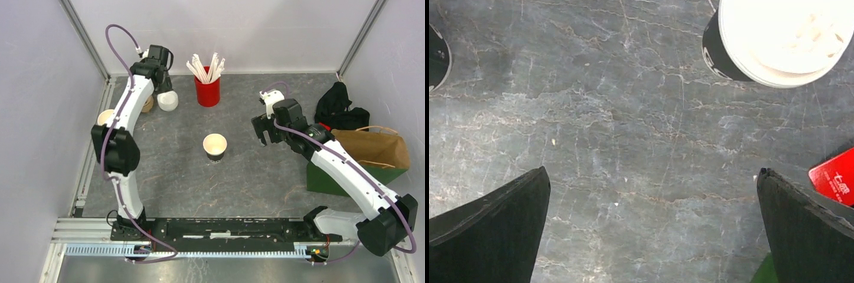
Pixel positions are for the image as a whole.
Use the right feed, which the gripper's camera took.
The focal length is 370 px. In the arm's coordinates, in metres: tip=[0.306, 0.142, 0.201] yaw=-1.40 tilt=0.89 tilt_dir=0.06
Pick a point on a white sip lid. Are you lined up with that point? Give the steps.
White sip lid: pixel (785, 15)
Going straight down, the gripper lands at: (625, 150)
Offset right in the picture ≈ 0.093 m
Offset up in the picture ≈ 0.091 m
Picture right, in the arm's axes = (cos(yaw), sin(yaw)) = (cos(-1.40), sin(-1.40)) = (0.170, -0.985)
Picture up, in the arm's axes = (-sin(yaw), cos(yaw)) = (0.985, 0.170)
Move = offset right × picture right + offset up × picture up = 0.093 × (0.170, -0.985) + 0.091 × (0.985, 0.170) = (0.105, -0.076) m
Target = tip + move = (0.306, 0.142) + (0.105, -0.076) = (0.411, 0.066) m
Length of the move = √(0.105² + (-0.076)²) = 0.130 m
Lined up (within 0.02 m)? 0.130 ≥ 0.02, so no
